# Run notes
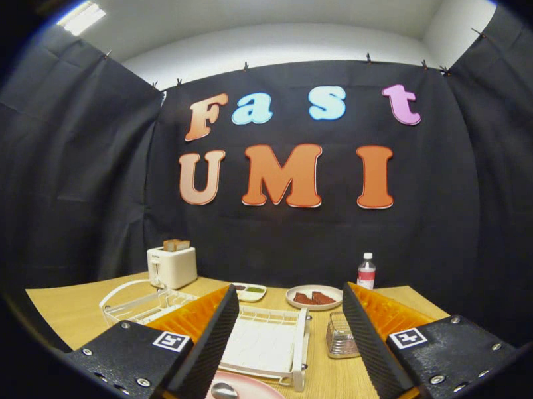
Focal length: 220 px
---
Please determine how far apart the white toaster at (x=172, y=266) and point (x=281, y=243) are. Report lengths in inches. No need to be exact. 17 in
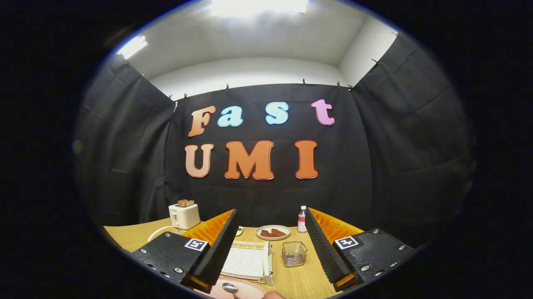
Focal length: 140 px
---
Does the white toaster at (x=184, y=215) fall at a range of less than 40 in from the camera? yes
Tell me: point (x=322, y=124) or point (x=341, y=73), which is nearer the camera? point (x=322, y=124)
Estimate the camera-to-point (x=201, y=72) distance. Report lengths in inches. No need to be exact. 57 in
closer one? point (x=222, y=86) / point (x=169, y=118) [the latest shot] point (x=169, y=118)
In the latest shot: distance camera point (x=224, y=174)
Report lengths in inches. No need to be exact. 36 in
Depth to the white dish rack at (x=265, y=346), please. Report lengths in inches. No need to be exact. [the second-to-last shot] 14 in
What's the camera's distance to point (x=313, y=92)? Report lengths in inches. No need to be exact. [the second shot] 42 in
